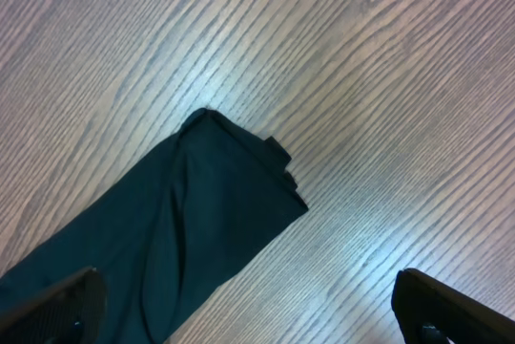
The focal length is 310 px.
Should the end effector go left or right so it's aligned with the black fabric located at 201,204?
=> Left
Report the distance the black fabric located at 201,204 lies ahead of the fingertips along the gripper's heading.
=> About 17.7 centimetres
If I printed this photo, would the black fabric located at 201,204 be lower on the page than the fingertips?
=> No
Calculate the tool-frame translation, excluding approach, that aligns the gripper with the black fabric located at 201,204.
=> 4.5 centimetres left; 7.7 centimetres down
